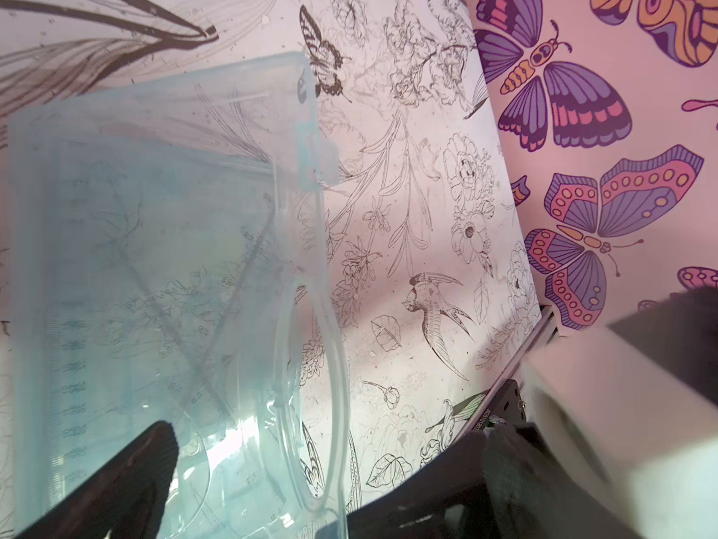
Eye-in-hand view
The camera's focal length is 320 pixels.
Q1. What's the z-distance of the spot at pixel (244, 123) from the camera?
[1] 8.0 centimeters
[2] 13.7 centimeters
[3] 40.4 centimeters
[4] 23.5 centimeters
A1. 4

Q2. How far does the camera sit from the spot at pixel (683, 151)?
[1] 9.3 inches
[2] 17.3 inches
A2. 2

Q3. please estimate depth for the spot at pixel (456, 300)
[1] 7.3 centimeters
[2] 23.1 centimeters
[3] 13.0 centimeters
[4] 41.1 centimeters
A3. 4

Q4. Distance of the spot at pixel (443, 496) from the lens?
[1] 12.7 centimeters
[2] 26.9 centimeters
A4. 1

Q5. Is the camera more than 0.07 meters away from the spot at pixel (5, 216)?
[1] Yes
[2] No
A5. 1

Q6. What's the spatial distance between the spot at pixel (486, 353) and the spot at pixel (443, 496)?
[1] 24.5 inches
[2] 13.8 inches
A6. 2

